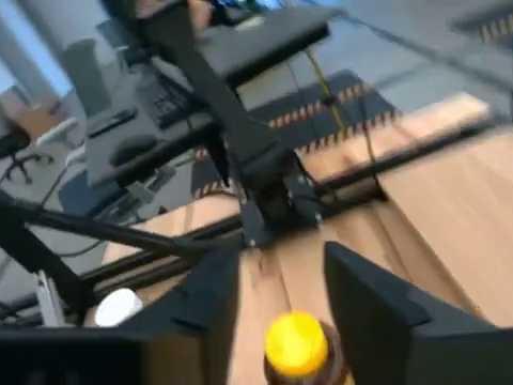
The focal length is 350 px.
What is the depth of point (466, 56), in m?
2.49
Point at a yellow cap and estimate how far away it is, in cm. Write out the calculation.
Pixel: (296, 347)
Endpoints: (266, 354), (324, 335)
Size in the image = sqrt((324 - 266)^2 + (354 - 335)^2) = 61 px
True size: about 4.6 cm
Depth = focal length * true size / size in the image = 350 * 4.6 / 61 = 26.4 cm
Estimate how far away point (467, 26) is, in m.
2.86
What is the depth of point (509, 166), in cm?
43.2
